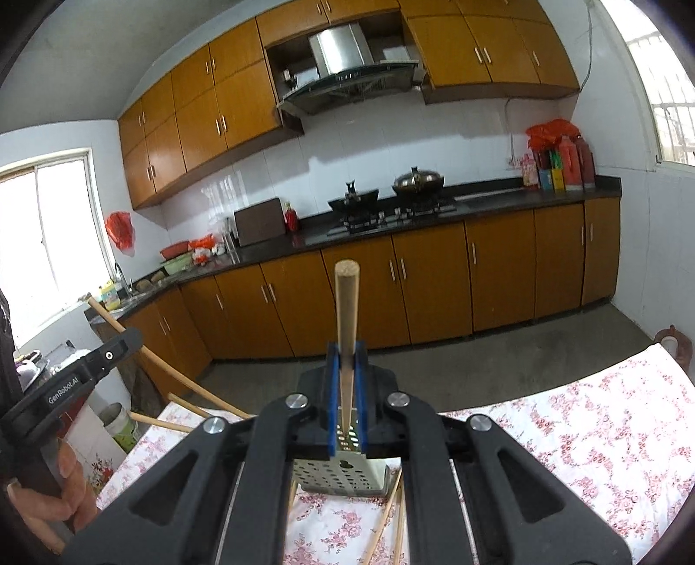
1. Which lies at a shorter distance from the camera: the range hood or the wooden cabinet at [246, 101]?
range hood
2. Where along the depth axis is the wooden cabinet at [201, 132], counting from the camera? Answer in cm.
140.2
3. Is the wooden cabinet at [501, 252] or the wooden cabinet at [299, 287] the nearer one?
wooden cabinet at [501, 252]
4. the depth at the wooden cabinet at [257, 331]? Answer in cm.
166.1
